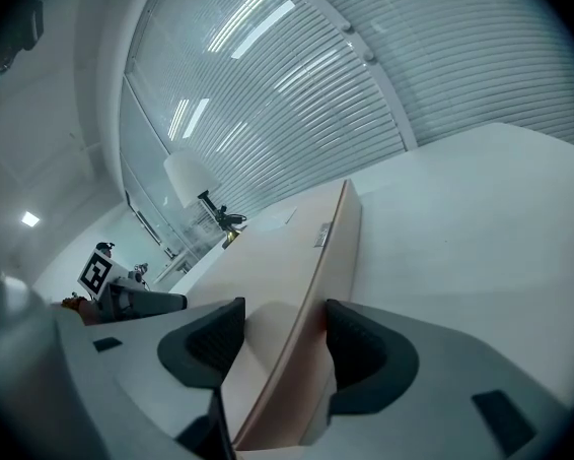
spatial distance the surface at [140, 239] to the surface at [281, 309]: 409.1 centimeters.
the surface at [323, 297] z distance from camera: 11.7 centimeters.
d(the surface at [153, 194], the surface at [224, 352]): 192.8 centimeters.
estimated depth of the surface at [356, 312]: 8.2 centimeters.
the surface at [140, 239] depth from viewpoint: 260.3 centimeters.
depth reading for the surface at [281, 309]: 11.1 centimeters.
